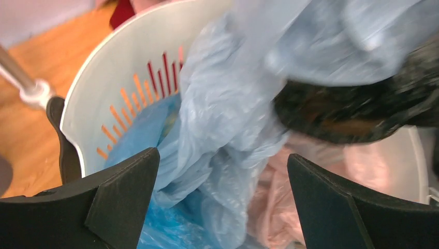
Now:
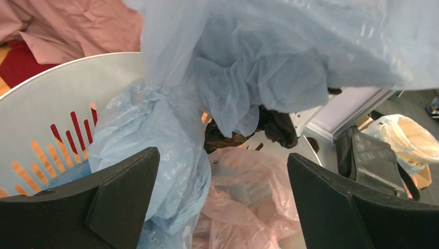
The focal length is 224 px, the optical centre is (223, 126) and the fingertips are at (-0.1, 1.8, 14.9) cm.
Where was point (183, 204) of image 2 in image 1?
[260, 143]
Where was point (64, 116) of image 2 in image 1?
[157, 56]
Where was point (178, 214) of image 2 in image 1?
[253, 151]
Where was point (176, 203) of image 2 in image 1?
[253, 138]
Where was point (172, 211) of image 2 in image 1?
[247, 145]
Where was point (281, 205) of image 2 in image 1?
[354, 169]
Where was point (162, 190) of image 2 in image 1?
[238, 121]
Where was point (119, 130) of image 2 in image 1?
[209, 58]
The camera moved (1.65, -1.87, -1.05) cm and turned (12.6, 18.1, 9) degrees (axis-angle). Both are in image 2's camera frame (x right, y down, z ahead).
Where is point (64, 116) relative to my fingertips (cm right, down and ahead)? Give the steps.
Match in image 1: (157, 56)
Lens distortion: small
Corrected for the turn = (157, 56) rotated by (-12.6, -18.1, -9) degrees = (66, 119)
Disparity in y = 119 − 116 = 3 px, too small to triangulate
Depth by eye ≈ 26.3 cm
Right of the camera ≈ -18.9 cm
Down from the camera ≈ -1.2 cm
From the fingertips = (right, down, depth) − fingertips = (-18.9, -1.2, 26.3) − (-0.1, 1.8, 14.9) = (-18.8, -3.0, 11.4) cm
Is that point where the fingertips would close? no
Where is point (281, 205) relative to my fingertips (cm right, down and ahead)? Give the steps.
Match in image 1: (354, 169)
Lens distortion: small
Corrected for the turn = (354, 169) rotated by (-12.6, -18.1, -9) degrees = (284, 199)
Disparity in y = 199 − 205 = -6 px, too small to triangulate
Depth by eye ≈ 25.8 cm
Right of the camera = (x − centre x) × depth ÷ focal length = (281 − 223) × 25.8 ÷ 224 = 6.7 cm
Down from the camera = (y − centre y) × depth ÷ focal length = (205 − 126) × 25.8 ÷ 224 = 9.1 cm
From the fingertips = (right, down, depth) − fingertips = (6.7, 9.1, 25.8) − (-0.1, 1.8, 14.9) = (6.8, 7.3, 10.9) cm
Is that point where the fingertips would close? no
